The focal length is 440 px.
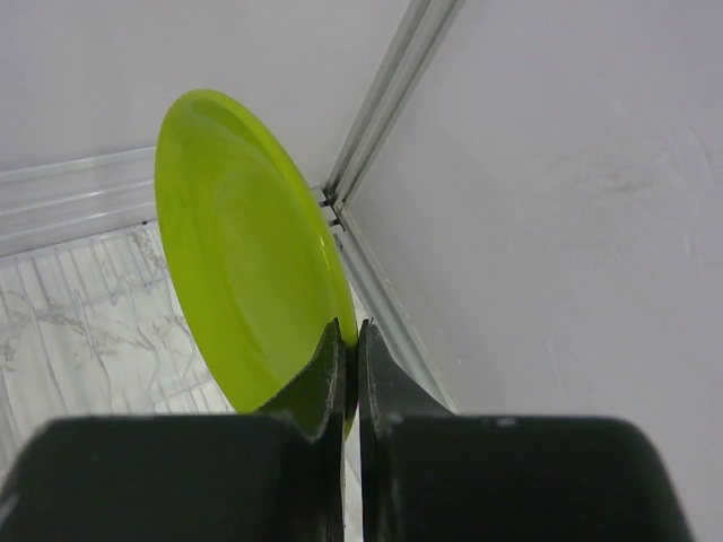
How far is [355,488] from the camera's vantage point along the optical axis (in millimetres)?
424

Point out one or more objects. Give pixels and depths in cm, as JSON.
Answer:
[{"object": "lime green plate", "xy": [242, 248], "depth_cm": 19.9}]

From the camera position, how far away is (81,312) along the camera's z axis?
1.341ft

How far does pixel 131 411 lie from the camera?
1.270 feet

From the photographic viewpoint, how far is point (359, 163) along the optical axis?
1.738 ft

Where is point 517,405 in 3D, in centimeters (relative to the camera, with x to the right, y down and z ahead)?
(16.2, 13.7, 44.8)

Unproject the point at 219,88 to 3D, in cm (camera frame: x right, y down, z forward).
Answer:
(-11.5, -15.1, 36.1)

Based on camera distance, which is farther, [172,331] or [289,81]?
[172,331]

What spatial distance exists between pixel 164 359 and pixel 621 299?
39.4 cm

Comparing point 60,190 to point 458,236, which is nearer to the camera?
point 60,190

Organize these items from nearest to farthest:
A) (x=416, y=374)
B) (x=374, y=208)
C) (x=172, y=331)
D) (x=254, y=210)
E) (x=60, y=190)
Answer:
(x=254, y=210) < (x=60, y=190) < (x=172, y=331) < (x=416, y=374) < (x=374, y=208)

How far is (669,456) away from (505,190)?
24.3cm

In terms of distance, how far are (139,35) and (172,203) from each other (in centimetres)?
15.5

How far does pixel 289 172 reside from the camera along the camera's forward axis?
0.411 ft

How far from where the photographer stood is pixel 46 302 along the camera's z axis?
0.402 m

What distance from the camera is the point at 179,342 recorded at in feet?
1.397

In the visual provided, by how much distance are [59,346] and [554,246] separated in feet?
1.430

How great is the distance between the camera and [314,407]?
80 mm
